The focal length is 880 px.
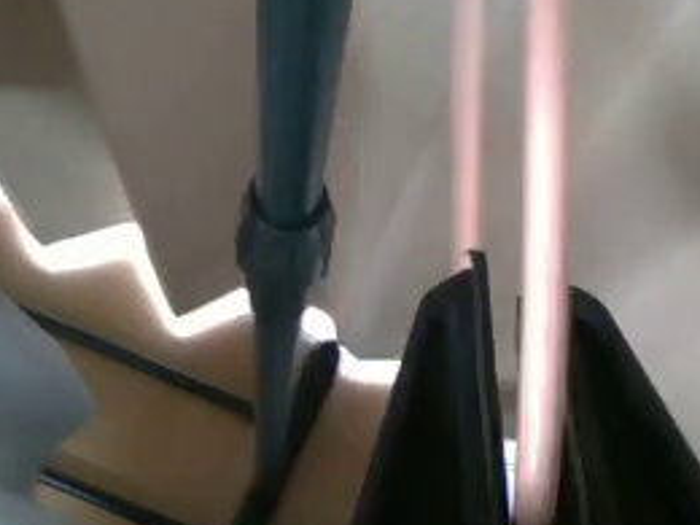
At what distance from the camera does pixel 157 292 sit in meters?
1.119

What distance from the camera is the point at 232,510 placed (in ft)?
3.459

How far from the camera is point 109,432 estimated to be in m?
1.068

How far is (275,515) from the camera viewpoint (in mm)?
1049

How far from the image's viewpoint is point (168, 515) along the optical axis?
104.4cm

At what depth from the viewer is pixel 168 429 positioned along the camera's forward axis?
3.521ft

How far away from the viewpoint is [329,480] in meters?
1.067

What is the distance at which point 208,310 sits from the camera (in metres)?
1.116
